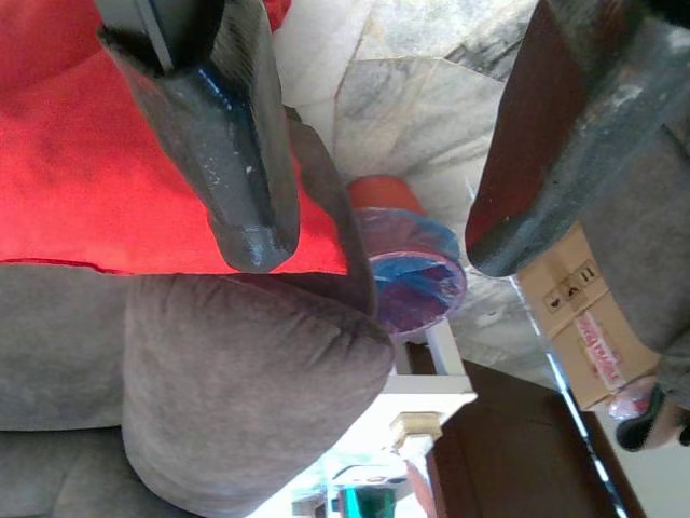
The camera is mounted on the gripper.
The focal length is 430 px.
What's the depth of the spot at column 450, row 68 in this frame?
29.4 inches

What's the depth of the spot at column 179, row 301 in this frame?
14.5 inches

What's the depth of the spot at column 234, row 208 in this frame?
2.7 inches

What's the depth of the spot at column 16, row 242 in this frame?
11.1 inches

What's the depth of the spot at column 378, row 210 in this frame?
29.4 inches

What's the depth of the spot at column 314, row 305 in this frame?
15.6 inches

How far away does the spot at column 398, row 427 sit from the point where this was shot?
40.0 inches

